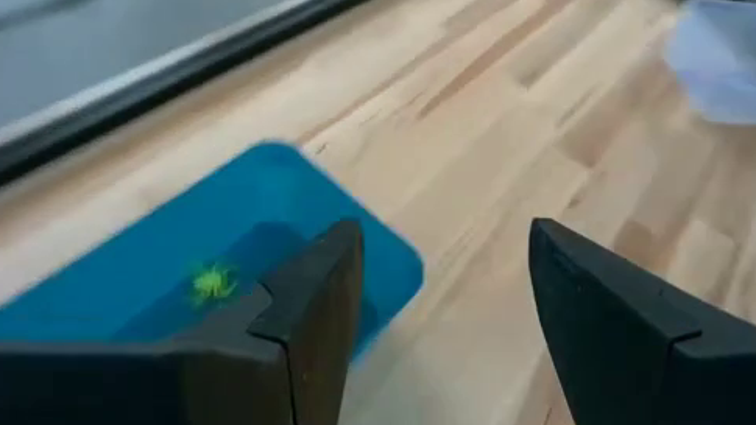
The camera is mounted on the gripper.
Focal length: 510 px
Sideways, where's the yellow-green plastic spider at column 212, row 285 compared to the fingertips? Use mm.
Around 127 millimetres left.
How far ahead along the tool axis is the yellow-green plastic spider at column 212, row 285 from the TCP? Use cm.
It's 16.2 centimetres.
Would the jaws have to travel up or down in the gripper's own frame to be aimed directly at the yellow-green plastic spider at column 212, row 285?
Move the gripper down.
